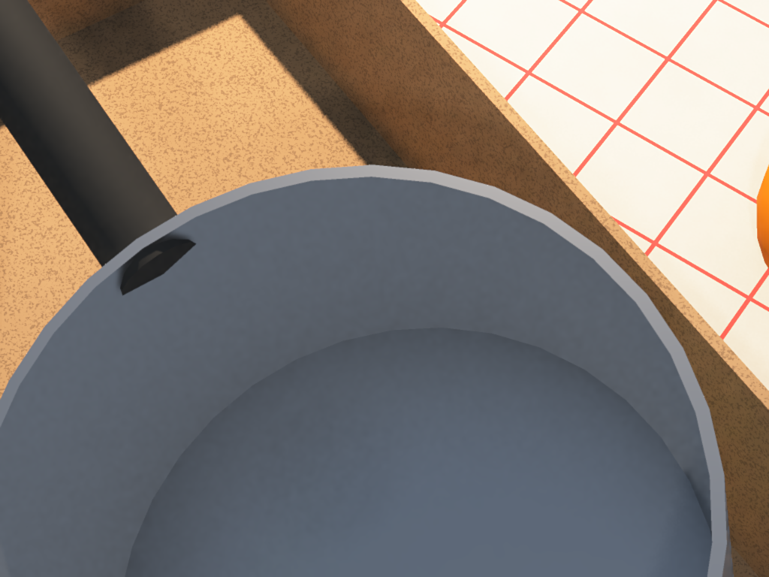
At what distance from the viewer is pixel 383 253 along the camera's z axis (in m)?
0.500

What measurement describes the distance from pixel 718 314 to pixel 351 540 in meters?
0.202

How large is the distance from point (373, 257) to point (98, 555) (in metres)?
0.106

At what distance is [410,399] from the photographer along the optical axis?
537 millimetres

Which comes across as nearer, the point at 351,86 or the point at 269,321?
the point at 269,321

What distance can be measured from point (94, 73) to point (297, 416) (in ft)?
0.696

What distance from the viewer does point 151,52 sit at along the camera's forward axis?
2.338 ft

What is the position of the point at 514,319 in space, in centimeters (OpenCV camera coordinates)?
(3.4, 0.8, 52.2)

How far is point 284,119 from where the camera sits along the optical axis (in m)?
0.701

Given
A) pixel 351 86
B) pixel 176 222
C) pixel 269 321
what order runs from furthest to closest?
pixel 351 86
pixel 269 321
pixel 176 222

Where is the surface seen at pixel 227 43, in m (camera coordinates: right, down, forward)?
(-0.056, -0.088, 0.718)

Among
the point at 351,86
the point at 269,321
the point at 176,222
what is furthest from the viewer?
the point at 351,86

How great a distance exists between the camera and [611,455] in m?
0.519

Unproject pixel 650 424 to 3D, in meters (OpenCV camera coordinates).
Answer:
(0.069, 0.035, 0.519)

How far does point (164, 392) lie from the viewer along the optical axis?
0.519 m

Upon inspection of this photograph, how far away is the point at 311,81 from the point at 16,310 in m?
0.138

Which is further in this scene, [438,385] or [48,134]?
[438,385]

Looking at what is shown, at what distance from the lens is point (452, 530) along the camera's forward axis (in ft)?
1.709

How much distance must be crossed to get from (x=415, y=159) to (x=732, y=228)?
0.113m

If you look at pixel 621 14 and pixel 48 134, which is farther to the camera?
pixel 621 14

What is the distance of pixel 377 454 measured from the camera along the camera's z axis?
533 mm

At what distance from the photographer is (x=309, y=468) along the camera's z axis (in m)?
0.536

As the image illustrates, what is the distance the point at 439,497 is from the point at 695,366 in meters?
0.106
